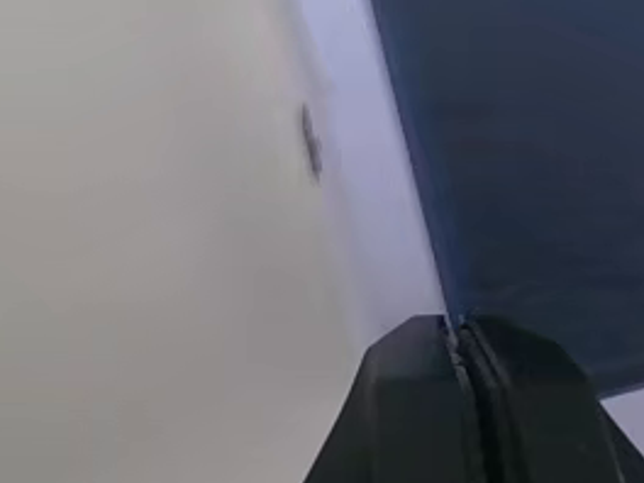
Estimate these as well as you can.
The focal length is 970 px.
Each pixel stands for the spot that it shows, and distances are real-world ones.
(1) For the log: distance between the spot at pixel 381,150 and the spot at pixel 603,330? No need to be exact.
Solution: around 1 inch
(2) Is the spot at pixel 247,291 at less than 7 inches from the camera? Write 1 for yes and 0 for no.
Solution: 1
(3) What's the z-distance of the spot at pixel 181,189 from the camera? No need to be exact.
Solution: around 5 inches
(4) Which one is farther, camera-wise: the spot at pixel 376,103 or the spot at pixel 223,230?
Solution: the spot at pixel 223,230
(5) Which is further into the scene, the spot at pixel 518,369 or the spot at pixel 603,330?
Solution: the spot at pixel 603,330
